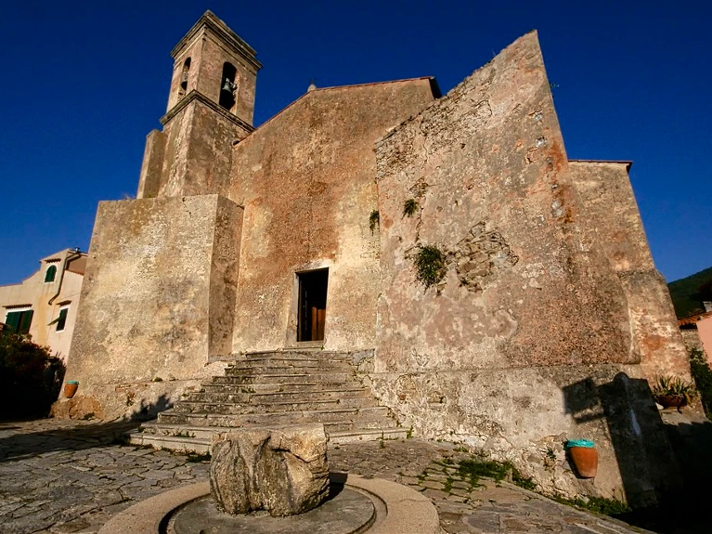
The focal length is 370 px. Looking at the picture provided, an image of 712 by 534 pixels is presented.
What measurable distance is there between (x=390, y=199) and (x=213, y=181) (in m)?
7.30

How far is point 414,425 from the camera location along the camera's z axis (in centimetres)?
654

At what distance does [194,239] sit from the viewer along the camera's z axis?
10.9m

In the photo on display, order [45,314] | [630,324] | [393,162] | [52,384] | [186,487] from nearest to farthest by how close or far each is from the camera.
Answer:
[186,487], [630,324], [393,162], [52,384], [45,314]

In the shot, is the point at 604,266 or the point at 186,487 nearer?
the point at 186,487

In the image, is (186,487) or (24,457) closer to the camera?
(186,487)

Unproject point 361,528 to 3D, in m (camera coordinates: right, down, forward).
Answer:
(0.04, 1.78, 2.53)

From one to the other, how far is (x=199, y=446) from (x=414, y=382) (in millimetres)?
3648

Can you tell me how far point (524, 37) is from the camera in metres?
6.51

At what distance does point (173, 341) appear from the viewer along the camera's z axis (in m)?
9.95

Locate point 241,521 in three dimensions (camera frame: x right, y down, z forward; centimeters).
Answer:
(-82, 183, 267)

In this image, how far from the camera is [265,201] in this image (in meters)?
12.0

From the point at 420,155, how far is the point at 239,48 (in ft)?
38.0

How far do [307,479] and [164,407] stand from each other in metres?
7.71

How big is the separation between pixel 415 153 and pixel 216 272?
656 cm

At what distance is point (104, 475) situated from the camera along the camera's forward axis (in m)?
4.24

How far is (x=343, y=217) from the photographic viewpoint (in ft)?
34.6

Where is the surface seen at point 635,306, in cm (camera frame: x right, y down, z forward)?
(612, 85, 824)

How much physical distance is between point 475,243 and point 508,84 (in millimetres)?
2911

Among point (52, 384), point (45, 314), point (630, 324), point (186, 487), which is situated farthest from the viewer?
point (45, 314)

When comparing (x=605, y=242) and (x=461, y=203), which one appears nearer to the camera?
(x=461, y=203)

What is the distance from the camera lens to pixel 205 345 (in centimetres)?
997

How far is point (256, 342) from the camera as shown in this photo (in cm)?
1060
